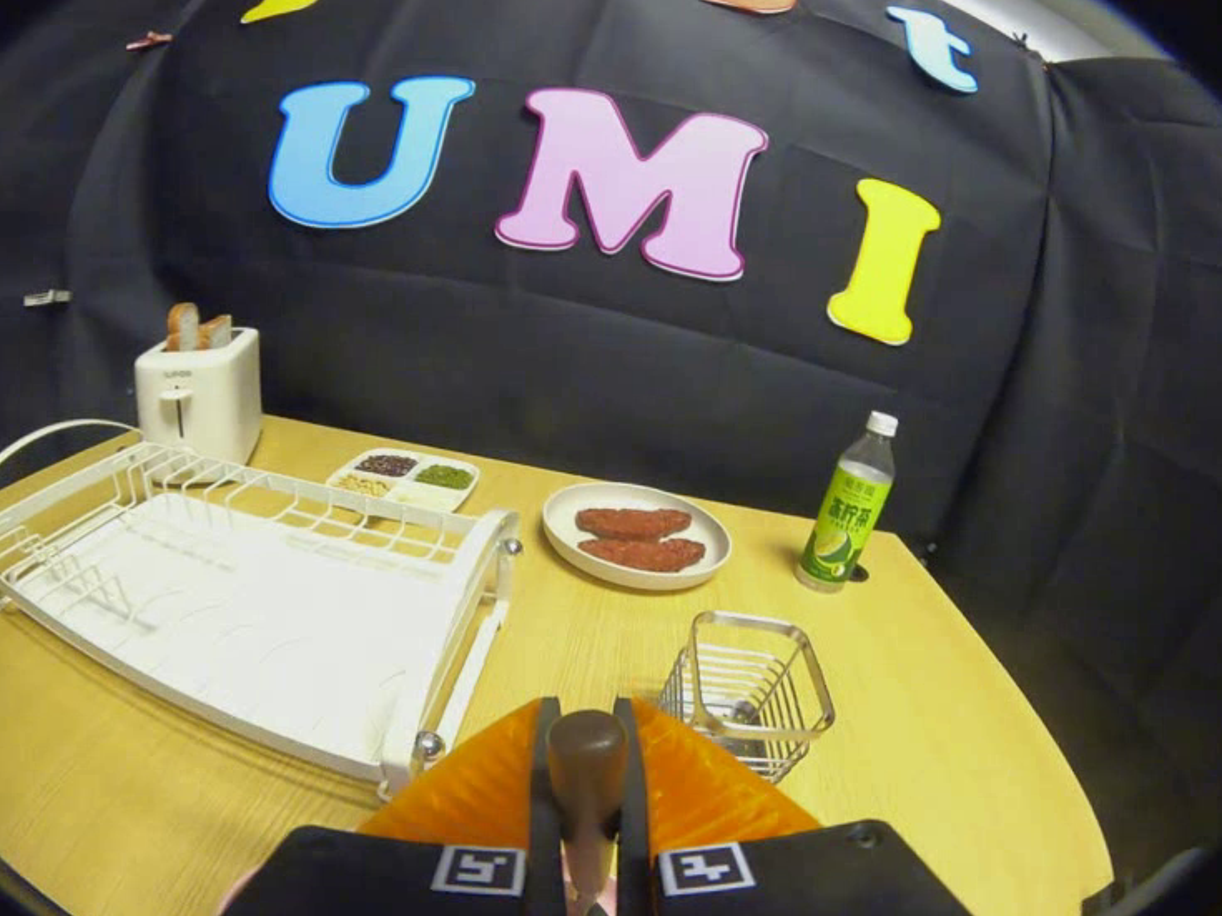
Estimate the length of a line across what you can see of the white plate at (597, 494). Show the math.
True size ≈ 19.7 cm
Opposite edges: (542, 516), (727, 557)
Size in pixels = √((727 − 542)² + (557 − 516)²) = 189 px
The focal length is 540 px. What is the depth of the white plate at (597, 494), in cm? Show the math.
Depth = focal length × true size ÷ size in pixels = 540 × 19.7 ÷ 189 = 56.3 cm
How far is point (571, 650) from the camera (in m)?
0.387
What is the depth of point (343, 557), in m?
0.422
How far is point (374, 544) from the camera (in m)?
0.465
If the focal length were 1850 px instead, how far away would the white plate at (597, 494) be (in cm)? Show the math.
Depth = focal length × true size ÷ size in pixels = 1850 × 19.7 ÷ 189 = 192.8 cm
